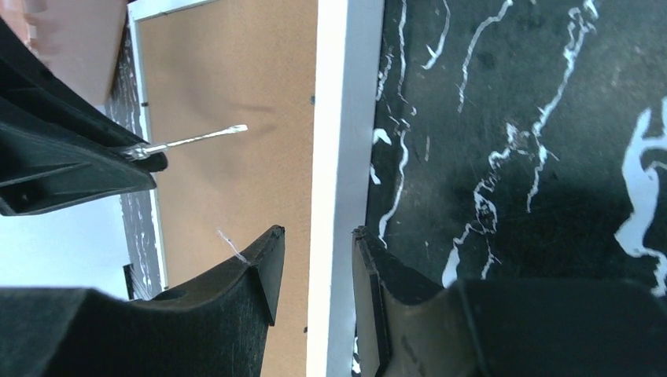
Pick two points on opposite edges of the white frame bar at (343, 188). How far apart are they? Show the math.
True size ≈ 3.0 cm
Endpoints: (312, 187), (367, 189)
Apparent size = √((367 − 312)² + (189 − 187)²) = 55 px
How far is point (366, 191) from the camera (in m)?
0.19
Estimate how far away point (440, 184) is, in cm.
15.7
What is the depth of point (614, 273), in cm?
11.4
